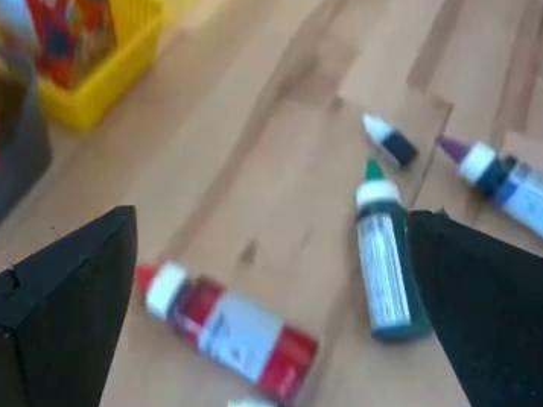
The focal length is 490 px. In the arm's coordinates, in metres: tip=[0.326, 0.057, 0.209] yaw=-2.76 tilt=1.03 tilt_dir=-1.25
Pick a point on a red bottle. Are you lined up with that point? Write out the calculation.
Red bottle: pixel (233, 330)
Going straight down, the gripper lands: below the picture
Offset right in the picture: about 0.007 m
Offset up in the picture: about 0.032 m
Picture right, in the arm's axes = (cos(yaw), sin(yaw)) = (cos(-2.76), sin(-2.76)) = (-0.928, -0.372)
Picture up, in the arm's axes = (-sin(yaw), cos(yaw)) = (0.372, -0.928)
Move = offset right * picture right + offset up * picture up = 0.007 * (-0.928, -0.372) + 0.032 * (0.372, -0.928) = (0.005, -0.032) m
Goal = tip + move = (0.326, 0.057) + (0.005, -0.032) = (0.331, 0.025) m
Length of the move = sqrt(0.005^2 + (-0.032)^2) = 0.032 m
Lined up (within 0.02 m)? 0.032 >= 0.02, so no
